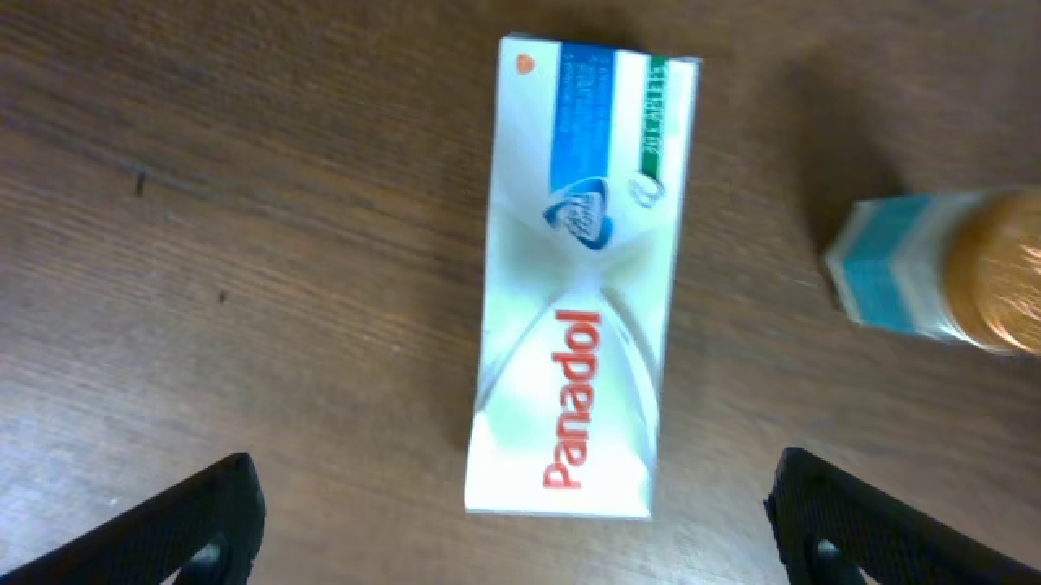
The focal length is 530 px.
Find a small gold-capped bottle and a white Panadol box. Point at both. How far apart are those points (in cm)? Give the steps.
Small gold-capped bottle: at (953, 278), depth ≈ 12.8 cm
White Panadol box: at (579, 278), depth ≈ 13.3 cm
Offset in the image plane ≈ 9.1 cm
Depth offset = 13.3 - 12.8 = 0.5 cm
Straight-line distance = sqrt(offset in the image plane^2 + depth offset^2) = sqrt(9.1^2 + 0.5^2) = 9.1 cm
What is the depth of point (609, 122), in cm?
13.3
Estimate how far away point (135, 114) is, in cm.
14.8
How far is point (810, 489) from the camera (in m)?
0.084
